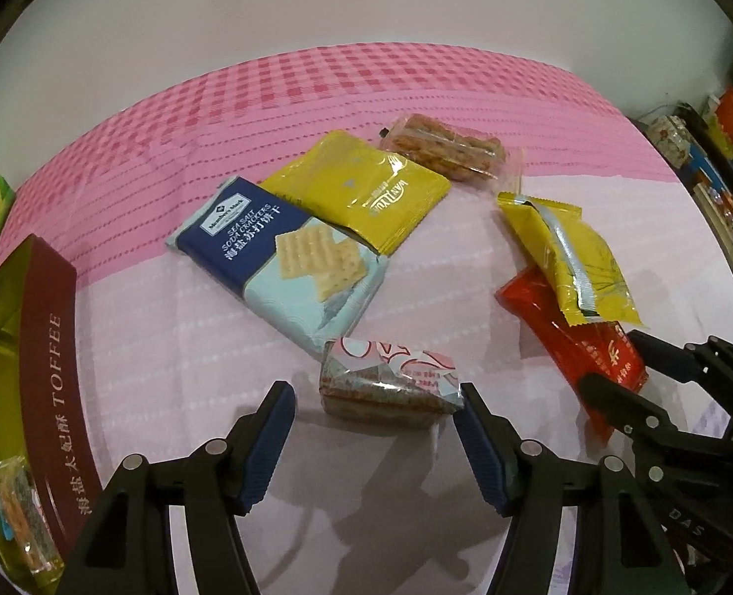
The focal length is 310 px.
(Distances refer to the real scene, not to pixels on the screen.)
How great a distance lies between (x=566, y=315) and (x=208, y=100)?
0.350 metres

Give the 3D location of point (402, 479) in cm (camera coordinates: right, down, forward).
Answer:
(1.5, 7.7, 11.2)

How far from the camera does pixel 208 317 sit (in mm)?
140

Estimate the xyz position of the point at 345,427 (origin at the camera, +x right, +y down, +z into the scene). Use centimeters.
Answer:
(-0.9, 5.6, 12.2)

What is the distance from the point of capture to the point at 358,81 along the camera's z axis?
245 mm

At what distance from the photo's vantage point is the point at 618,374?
12.0cm

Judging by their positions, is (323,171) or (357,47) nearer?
(323,171)

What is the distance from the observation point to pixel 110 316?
13.7 centimetres

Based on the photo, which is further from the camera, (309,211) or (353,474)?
(309,211)

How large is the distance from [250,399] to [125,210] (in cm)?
18.1

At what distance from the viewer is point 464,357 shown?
0.137 metres

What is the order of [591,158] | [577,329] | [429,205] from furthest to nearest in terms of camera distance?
[591,158] → [429,205] → [577,329]

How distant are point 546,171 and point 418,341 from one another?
0.185 metres

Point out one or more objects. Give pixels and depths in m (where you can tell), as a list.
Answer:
- toffee tin (48, 328)
- small pink-white snack (391, 380): 0.100 m

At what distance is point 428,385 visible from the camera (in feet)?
0.328

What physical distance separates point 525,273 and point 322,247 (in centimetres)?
10.8

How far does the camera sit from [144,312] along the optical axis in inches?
5.48

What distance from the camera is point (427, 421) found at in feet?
0.365
